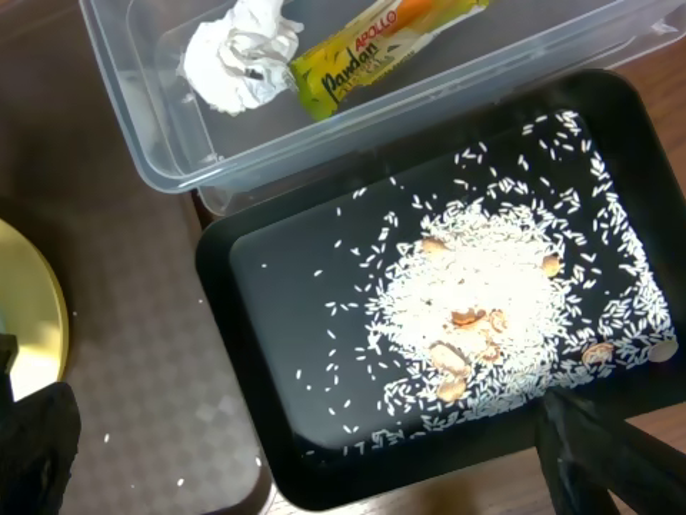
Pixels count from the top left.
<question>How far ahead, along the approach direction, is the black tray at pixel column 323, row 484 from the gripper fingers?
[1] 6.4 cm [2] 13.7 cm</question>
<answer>[2] 13.7 cm</answer>
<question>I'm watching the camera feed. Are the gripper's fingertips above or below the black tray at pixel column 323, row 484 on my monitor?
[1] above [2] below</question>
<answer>[1] above</answer>
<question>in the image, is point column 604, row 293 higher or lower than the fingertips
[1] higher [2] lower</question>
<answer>[1] higher</answer>
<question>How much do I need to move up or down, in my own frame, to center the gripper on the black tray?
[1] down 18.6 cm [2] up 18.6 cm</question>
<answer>[1] down 18.6 cm</answer>
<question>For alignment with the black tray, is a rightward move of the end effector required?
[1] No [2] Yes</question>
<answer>[2] Yes</answer>
